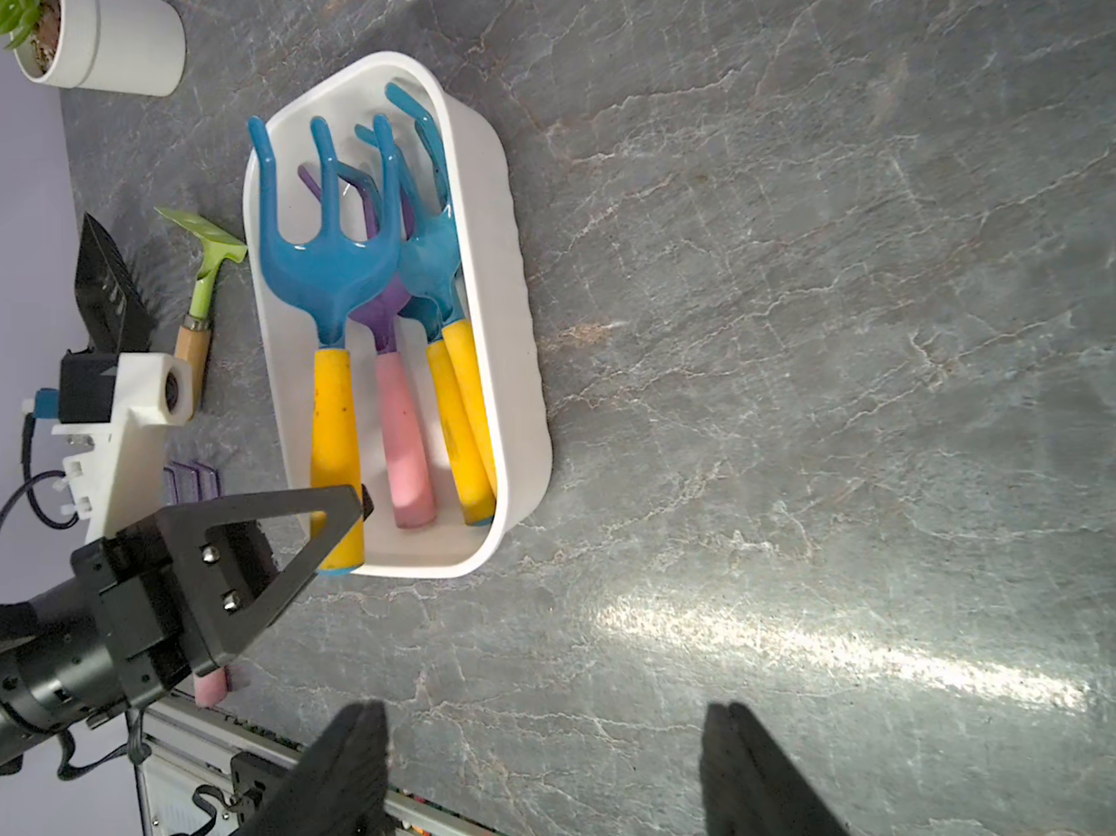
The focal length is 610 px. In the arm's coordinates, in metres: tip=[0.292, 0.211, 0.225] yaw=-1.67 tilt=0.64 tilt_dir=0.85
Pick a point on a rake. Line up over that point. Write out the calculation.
Rake: at (330, 310)
Spot straight below the gripper: (787, 472)
Gap right in the picture ≈ -0.199 m
Gap up in the picture ≈ 0.068 m
Picture right, in the arm's axes = (cos(yaw), sin(yaw)) = (cos(-1.67), sin(-1.67)) = (-0.099, -0.995)
Picture up, in the arm's axes = (-sin(yaw), cos(yaw)) = (0.995, -0.099)
Move = gap right × picture right + gap up × picture up = -0.199 × (-0.099, -0.995) + 0.068 × (0.995, -0.099) = (0.087, 0.191) m
New position = tip + move = (0.292, 0.211) + (0.087, 0.191) = (0.379, 0.402) m
Length of the move = √(0.087² + 0.191²) = 0.210 m
Already lined up (within 0.02 m)? 0.210 ≥ 0.02, so no
